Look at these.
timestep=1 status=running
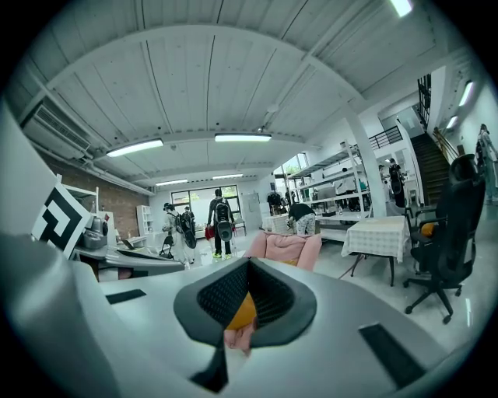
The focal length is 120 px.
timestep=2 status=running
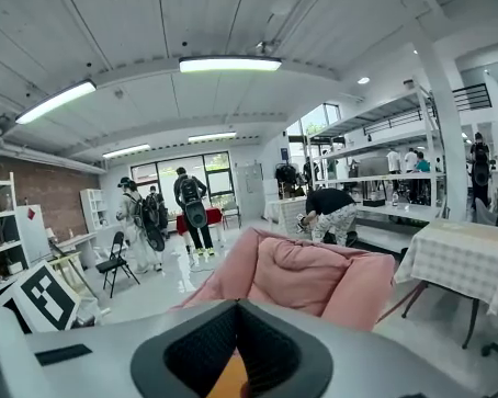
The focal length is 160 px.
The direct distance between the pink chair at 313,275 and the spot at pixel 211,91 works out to three hundred ten centimetres.
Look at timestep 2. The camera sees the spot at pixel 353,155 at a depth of two hundred forty-one centimetres.
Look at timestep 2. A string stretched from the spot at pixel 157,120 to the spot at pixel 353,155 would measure three hundred seventy centimetres.
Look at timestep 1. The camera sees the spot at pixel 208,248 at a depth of three hundred sixty-one centimetres.
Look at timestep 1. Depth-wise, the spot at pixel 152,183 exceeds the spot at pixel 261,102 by two hundred sixteen centimetres.
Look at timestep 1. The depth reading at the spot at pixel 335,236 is two hundred three centimetres.
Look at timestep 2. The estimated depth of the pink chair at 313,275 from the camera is forty-three centimetres.
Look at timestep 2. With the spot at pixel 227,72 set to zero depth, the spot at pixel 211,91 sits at forty-one centimetres.
